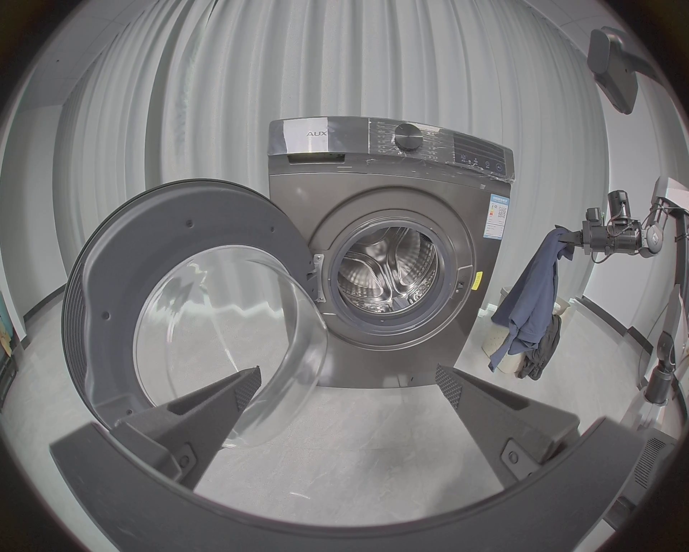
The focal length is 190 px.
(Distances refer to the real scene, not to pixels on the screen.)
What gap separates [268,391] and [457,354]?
61.0cm

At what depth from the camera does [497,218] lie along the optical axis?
37.9 cm

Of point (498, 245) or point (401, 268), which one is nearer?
point (498, 245)

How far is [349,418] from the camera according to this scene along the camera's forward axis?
1.798 feet

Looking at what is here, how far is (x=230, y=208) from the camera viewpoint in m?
0.207

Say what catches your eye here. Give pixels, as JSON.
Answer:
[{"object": "door", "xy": [143, 273]}]

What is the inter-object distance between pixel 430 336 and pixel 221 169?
122.3 cm

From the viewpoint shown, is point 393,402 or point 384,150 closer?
point 384,150

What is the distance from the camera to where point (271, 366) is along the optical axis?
1.129 feet

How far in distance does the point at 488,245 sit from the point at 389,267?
1.316 feet

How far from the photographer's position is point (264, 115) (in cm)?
69.7

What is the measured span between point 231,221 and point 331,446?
0.665m

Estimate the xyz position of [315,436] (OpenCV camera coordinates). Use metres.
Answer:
(-0.094, 0.527, 0.484)

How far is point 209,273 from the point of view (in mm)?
199

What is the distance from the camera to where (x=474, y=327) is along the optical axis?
989 mm

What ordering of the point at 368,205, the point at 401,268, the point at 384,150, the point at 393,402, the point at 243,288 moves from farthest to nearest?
the point at 401,268, the point at 393,402, the point at 368,205, the point at 384,150, the point at 243,288

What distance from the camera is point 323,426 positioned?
51.9cm

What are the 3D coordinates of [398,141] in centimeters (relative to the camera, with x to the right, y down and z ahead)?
(10.8, -26.7, 31.1)
